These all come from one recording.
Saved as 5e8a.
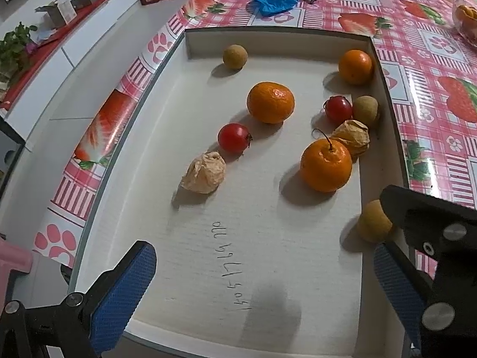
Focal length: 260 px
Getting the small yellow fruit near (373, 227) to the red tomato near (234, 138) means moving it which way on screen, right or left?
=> left
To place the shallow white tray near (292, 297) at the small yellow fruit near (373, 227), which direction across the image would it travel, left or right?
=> right
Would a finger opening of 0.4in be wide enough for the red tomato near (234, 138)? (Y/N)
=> N
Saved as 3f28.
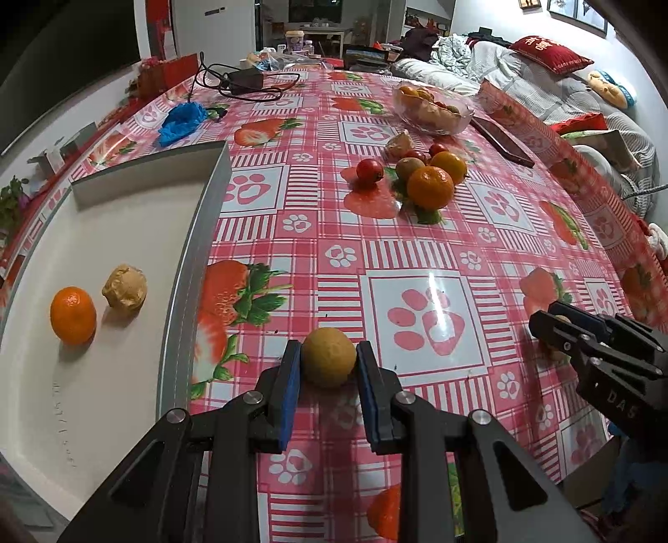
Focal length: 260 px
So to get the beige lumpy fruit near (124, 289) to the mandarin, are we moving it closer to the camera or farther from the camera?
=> farther
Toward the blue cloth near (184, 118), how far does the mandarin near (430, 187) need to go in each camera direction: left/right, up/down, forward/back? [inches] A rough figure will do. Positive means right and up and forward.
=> [-11, +7, +4]
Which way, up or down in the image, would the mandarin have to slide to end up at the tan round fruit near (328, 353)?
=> down
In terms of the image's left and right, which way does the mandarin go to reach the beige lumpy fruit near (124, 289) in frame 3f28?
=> left
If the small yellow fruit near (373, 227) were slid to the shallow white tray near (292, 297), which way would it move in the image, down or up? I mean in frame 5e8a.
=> down
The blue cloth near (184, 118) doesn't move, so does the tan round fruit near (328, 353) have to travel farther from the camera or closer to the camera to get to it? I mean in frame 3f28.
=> farther
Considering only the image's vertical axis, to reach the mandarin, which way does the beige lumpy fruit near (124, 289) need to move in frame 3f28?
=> up
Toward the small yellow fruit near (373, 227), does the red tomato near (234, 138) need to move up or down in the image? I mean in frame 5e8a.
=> down
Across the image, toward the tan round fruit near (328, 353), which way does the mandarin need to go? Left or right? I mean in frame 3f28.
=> left
